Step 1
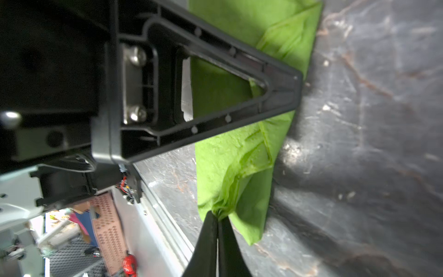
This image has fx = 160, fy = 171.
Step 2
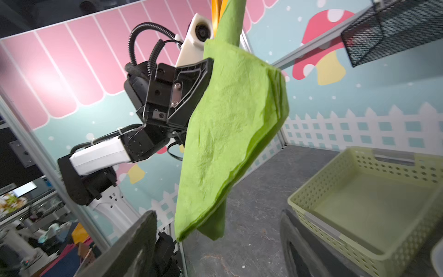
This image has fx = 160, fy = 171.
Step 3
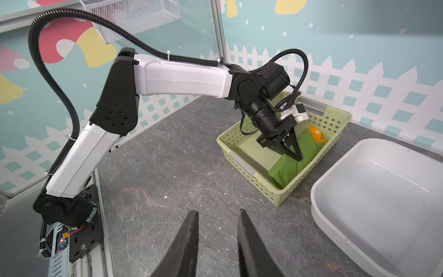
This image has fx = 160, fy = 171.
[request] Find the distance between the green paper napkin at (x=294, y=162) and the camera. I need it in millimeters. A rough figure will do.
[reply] 392 mm
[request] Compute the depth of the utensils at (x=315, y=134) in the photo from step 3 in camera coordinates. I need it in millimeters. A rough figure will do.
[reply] 443 mm
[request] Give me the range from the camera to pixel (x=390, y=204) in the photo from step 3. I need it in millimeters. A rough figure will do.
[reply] 314 mm
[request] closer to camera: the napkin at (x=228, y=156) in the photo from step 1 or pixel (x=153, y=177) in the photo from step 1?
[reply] the napkin at (x=228, y=156) in the photo from step 1
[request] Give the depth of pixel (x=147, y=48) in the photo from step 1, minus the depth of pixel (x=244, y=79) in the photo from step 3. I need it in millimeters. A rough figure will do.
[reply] -266 mm
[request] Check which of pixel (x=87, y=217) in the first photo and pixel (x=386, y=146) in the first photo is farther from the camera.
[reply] pixel (x=87, y=217) in the first photo
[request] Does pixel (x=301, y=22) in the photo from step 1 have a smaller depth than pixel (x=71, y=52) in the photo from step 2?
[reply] yes
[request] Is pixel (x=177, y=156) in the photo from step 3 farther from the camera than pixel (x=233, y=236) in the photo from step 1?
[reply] yes
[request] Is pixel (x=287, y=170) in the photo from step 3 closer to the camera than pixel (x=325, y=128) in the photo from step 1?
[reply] no
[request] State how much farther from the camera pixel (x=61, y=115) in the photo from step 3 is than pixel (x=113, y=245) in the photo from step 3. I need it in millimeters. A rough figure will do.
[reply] 178 mm
